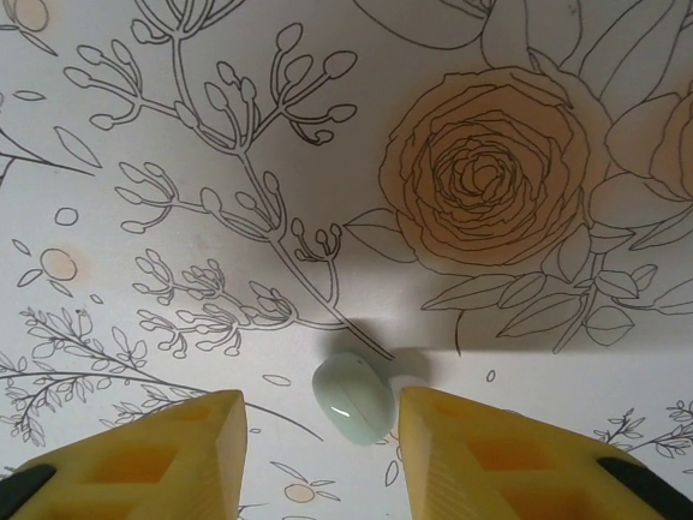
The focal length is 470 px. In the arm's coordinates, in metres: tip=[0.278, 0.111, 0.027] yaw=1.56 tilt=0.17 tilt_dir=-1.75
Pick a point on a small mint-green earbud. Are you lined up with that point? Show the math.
Small mint-green earbud: pixel (352, 394)
Where the gripper would land: (330, 374)
Offset right in the image ≈ 0.005 m
Offset up in the image ≈ -0.004 m
Image right, in the arm's axes = (cos(yaw), sin(yaw)) = (cos(1.56), sin(1.56)) = (0.011, 1.000)
Image up, in the arm's axes = (-sin(yaw), cos(yaw)) = (-1.000, 0.011)
Move = offset right × image right + offset up × image up = 0.005 × (0.011, 1.000) + (-0.004) × (-1.000, 0.011) = (0.004, 0.005) m
Goal = tip + move = (0.278, 0.111) + (0.004, 0.005) = (0.282, 0.116) m
Length of the move = √(0.004² + 0.005²) = 0.006 m
Lined up (within 0.02 m)? 0.006 < 0.02, so yes
